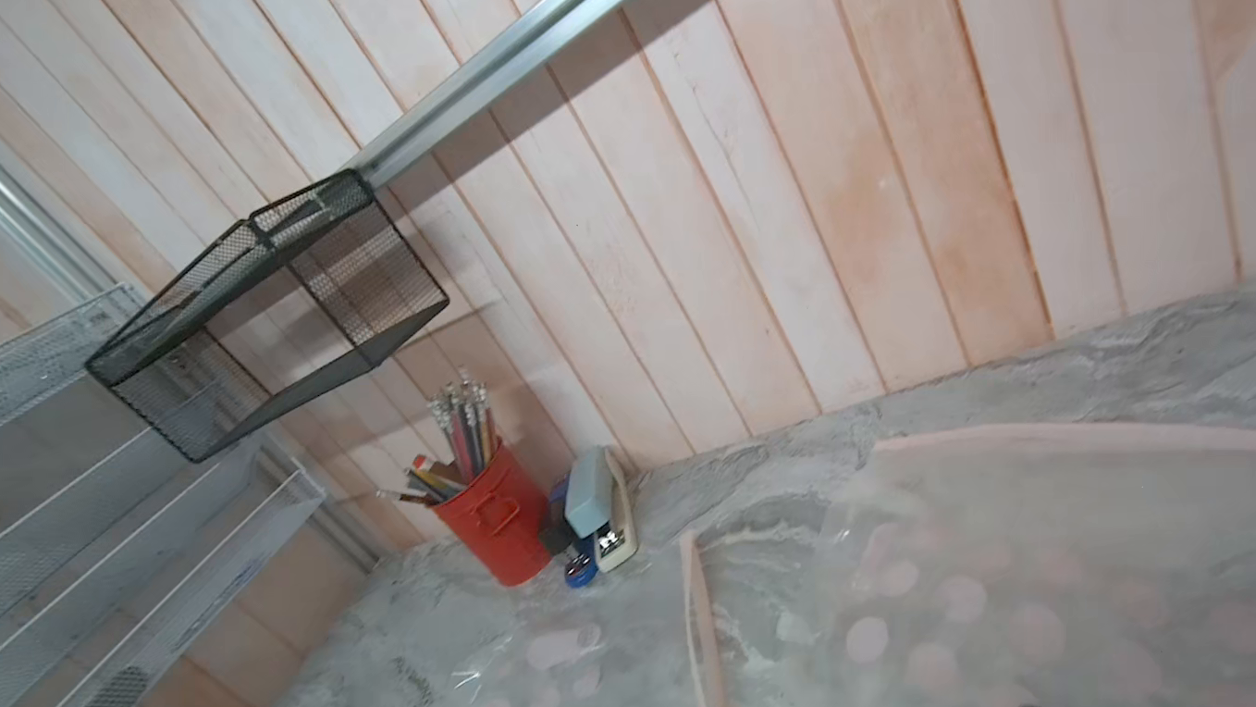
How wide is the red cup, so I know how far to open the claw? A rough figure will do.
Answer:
about 0.11m
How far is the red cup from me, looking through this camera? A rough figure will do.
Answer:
about 0.61m
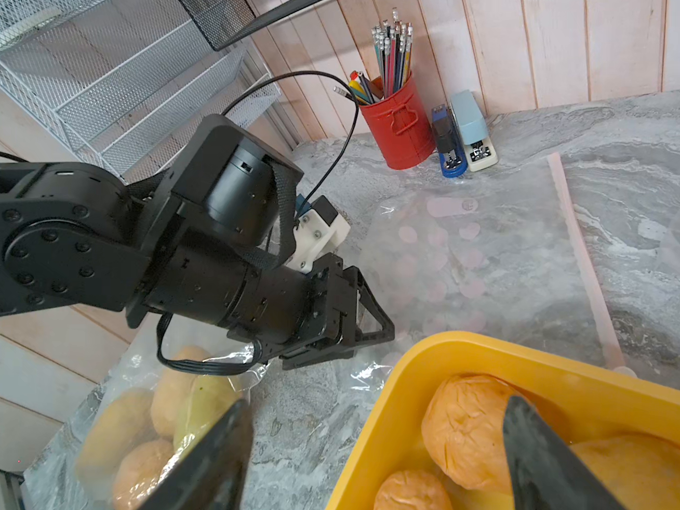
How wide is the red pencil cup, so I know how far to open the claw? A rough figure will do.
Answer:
about 0.09m
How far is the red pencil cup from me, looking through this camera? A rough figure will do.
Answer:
about 0.52m
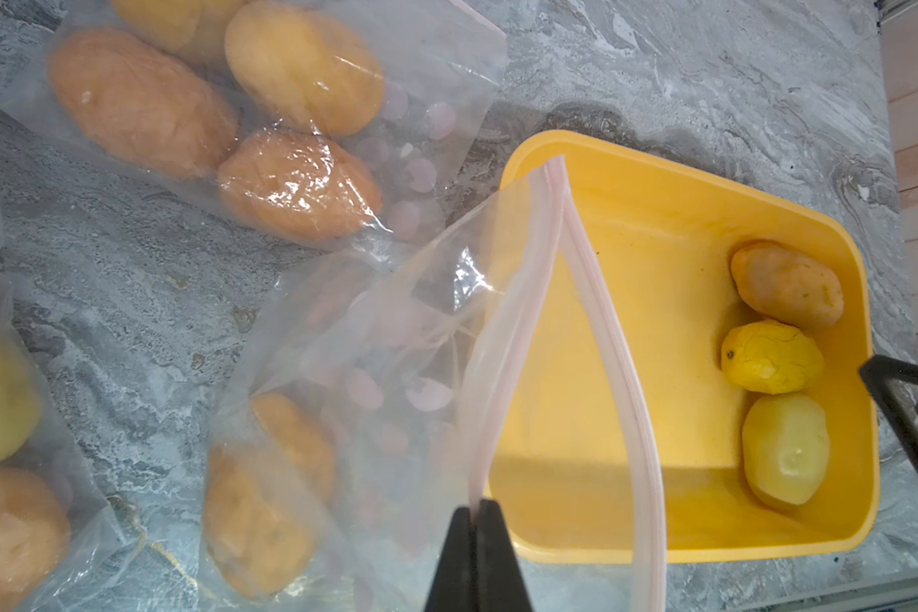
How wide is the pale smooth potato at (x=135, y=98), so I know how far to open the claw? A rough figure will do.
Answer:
about 0.06m
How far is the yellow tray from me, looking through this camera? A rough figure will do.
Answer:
about 0.38m
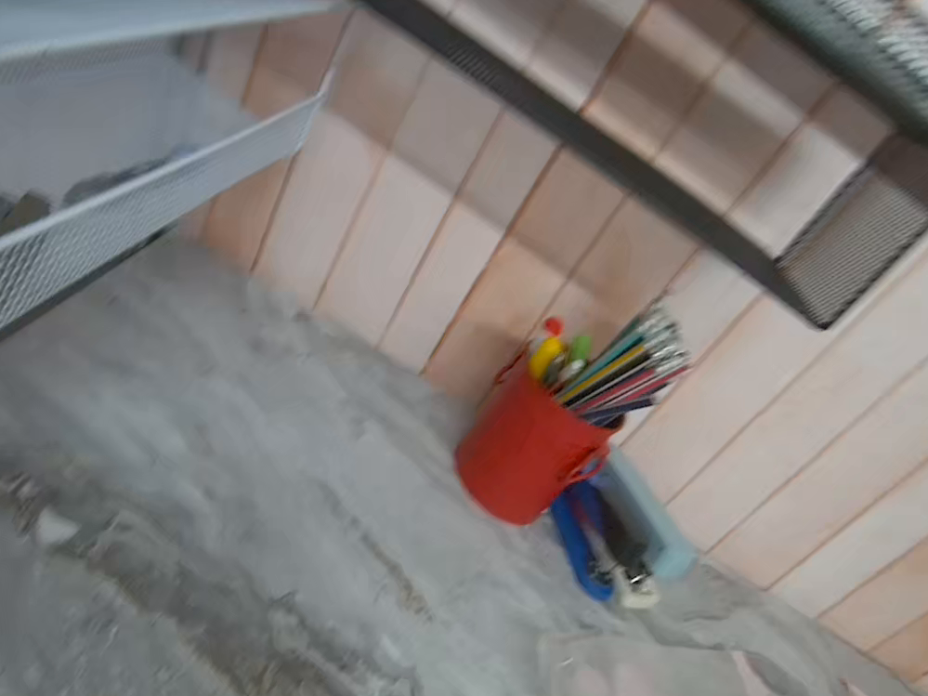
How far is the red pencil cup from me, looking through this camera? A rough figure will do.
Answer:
about 0.45m
